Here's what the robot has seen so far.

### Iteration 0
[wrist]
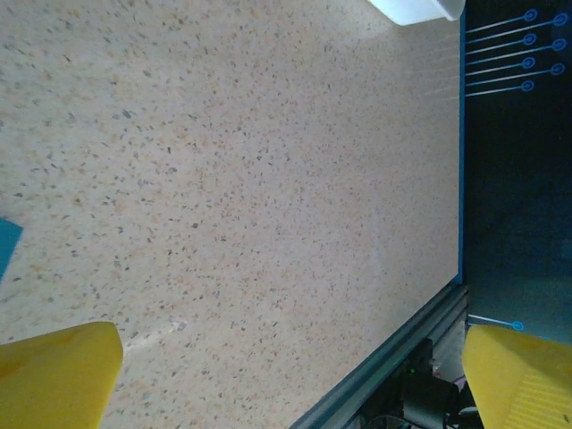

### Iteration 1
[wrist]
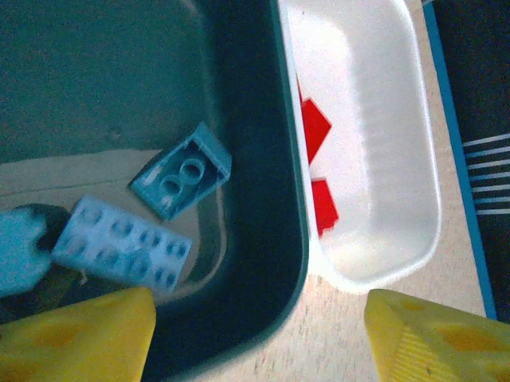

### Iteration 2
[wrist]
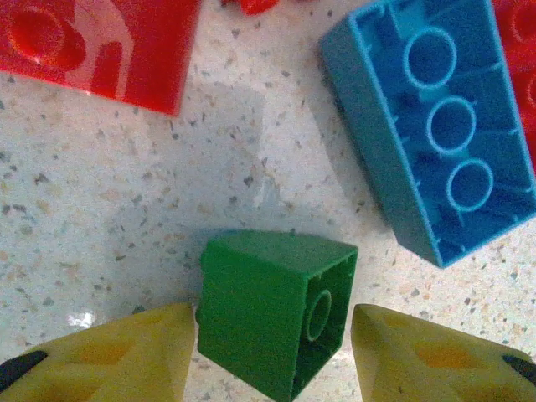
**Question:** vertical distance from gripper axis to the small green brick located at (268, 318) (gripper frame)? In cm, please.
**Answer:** 1.6 centimetres up

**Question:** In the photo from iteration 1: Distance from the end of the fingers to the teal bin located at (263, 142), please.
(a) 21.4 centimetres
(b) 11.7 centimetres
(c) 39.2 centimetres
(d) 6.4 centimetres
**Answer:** (b) 11.7 centimetres

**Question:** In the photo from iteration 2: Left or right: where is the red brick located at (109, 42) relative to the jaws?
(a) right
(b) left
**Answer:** (b) left

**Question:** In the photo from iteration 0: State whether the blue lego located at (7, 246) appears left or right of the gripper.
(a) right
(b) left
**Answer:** (b) left

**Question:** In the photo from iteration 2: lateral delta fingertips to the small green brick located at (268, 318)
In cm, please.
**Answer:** 0.1 centimetres to the left

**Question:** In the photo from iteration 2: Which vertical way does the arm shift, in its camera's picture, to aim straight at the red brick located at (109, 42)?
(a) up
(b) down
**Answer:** (a) up

